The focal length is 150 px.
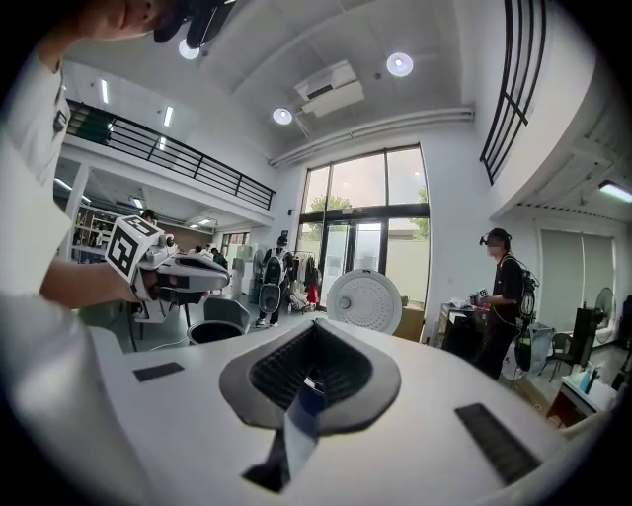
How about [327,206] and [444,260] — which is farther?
[327,206]

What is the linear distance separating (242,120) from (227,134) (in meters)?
0.792

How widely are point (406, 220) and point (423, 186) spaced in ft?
2.995

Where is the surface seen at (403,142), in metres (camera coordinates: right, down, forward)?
(2.230, -2.654, 3.061)

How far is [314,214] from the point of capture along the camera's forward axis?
432.6 centimetres

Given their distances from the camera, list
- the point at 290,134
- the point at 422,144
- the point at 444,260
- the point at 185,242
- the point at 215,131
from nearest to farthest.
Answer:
the point at 444,260, the point at 422,144, the point at 215,131, the point at 290,134, the point at 185,242

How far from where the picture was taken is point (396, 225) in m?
3.055

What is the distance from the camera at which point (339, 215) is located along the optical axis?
3.856 m

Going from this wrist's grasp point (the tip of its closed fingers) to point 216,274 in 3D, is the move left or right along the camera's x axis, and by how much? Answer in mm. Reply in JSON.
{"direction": "left", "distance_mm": 145}

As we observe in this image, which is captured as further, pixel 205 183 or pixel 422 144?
pixel 205 183

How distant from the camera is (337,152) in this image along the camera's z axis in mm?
3943

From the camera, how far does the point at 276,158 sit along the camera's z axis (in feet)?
15.623

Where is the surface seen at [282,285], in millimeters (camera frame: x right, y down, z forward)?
(-575, 667, 2480)

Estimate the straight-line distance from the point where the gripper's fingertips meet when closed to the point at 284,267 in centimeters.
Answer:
242.1

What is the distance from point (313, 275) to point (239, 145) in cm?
466.2

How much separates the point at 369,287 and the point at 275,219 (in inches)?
188.06

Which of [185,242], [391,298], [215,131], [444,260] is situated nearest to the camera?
[391,298]

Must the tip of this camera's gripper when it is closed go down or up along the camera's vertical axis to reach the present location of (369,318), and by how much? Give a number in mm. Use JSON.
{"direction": "down", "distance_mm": 199}

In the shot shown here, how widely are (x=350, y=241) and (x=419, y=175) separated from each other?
7.559 ft

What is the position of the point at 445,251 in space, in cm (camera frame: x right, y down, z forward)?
(232.6, 9.7, 219.3)

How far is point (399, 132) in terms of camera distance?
2.971 meters

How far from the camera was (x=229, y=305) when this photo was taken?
1140mm

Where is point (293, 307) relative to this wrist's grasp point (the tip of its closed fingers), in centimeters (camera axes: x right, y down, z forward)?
(-53.6, 142.3, 329.3)

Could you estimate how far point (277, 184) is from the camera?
5226 millimetres

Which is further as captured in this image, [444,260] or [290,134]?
[290,134]

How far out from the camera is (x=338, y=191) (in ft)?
13.452

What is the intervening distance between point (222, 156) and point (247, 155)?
89.6 centimetres
